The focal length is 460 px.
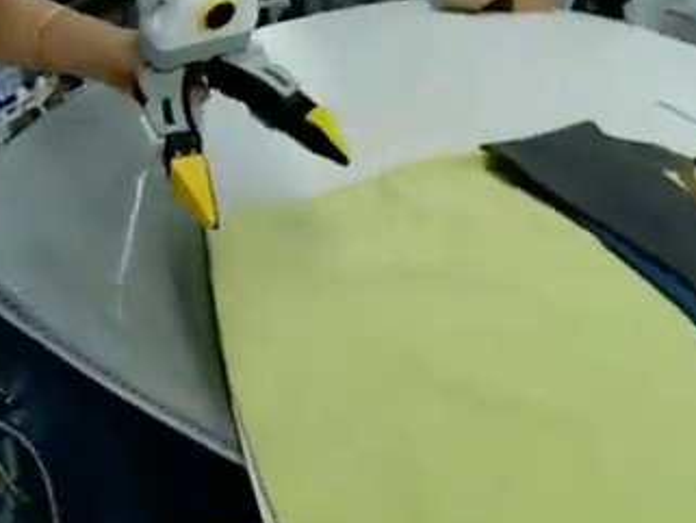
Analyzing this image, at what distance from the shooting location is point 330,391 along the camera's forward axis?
227 mm

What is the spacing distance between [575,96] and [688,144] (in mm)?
169

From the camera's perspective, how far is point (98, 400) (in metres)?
0.182

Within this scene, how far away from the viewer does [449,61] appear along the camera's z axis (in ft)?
2.292

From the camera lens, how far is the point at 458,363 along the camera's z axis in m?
0.223

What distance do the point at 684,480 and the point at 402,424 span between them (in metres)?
0.134

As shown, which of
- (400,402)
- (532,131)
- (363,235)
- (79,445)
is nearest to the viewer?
(79,445)

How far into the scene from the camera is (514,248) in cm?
28.5

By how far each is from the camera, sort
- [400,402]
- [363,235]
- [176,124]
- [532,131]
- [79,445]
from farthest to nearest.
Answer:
[532,131], [363,235], [176,124], [400,402], [79,445]

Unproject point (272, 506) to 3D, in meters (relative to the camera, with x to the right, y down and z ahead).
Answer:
(-0.038, 0.107, 0.183)

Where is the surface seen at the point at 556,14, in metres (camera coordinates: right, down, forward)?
(0.570, -0.776, 1.144)

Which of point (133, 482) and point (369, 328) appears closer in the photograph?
point (133, 482)

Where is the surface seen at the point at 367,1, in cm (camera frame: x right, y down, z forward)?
(4.4, -175.3, 274.1)

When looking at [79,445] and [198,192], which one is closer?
[79,445]

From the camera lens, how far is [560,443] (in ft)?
0.571

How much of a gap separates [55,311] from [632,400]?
26.7cm

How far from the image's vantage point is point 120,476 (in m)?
0.175

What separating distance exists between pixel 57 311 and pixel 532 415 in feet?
0.719

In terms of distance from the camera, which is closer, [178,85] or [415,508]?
[415,508]

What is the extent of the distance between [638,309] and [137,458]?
27.7 cm

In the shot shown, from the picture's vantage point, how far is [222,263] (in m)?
0.340

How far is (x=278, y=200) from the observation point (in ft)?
1.318

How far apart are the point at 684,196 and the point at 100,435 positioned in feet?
1.382
